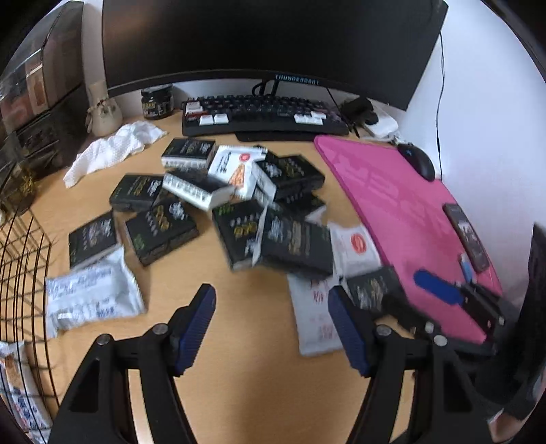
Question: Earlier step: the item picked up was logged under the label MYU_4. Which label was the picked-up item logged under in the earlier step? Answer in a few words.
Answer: The label MYU_4

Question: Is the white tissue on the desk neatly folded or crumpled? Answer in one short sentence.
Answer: The tissue is crumpled.

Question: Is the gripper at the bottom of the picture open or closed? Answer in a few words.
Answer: It is open.

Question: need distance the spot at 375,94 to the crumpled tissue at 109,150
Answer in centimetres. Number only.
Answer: 46

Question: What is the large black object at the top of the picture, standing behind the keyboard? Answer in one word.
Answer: Monitor

